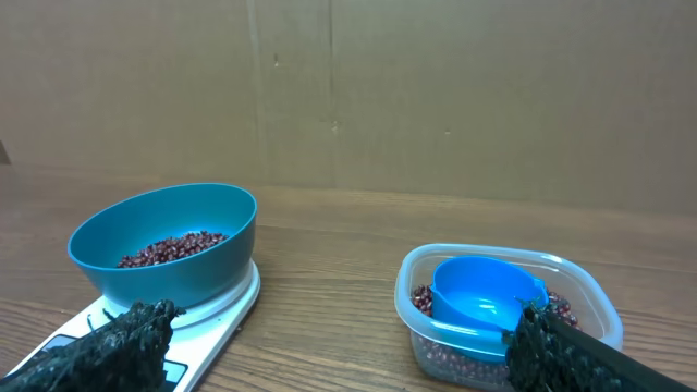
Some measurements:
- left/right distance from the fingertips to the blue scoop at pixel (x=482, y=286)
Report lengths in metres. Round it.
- 0.12 metres to the right or so.
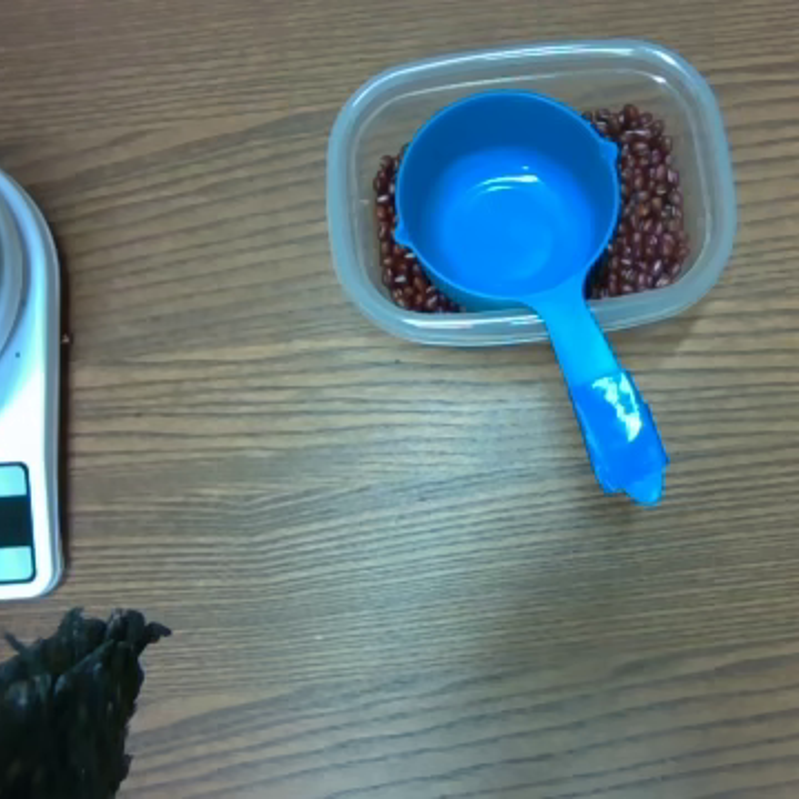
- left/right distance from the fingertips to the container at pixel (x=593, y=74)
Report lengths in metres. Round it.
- 0.04 metres to the right or so.
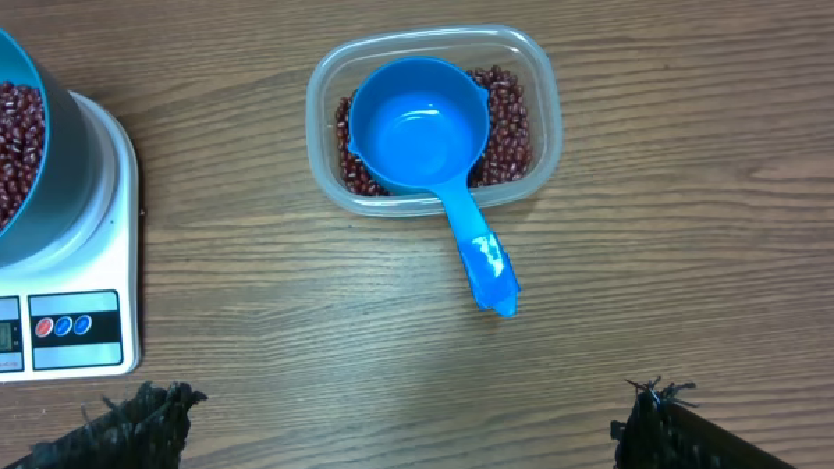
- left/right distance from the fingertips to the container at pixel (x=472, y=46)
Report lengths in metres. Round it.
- 0.04 metres to the right or so.
